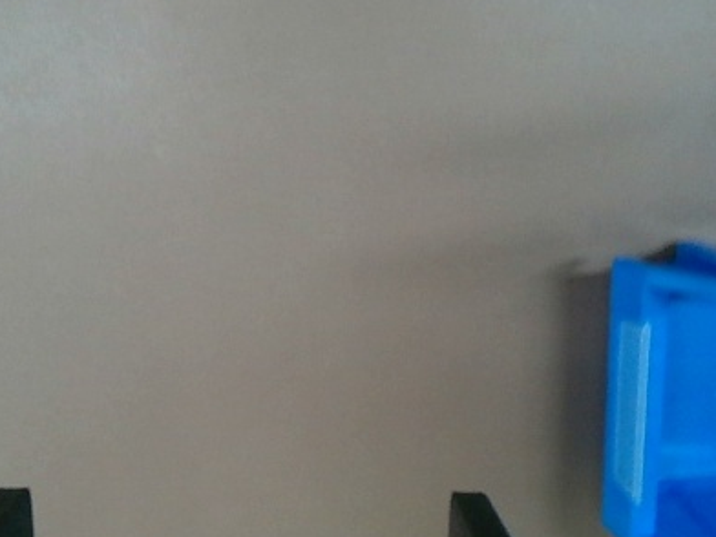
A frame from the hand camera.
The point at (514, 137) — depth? 58.5 cm
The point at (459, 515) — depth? 14.3 cm
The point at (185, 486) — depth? 62.1 cm
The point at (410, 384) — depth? 62.2 cm
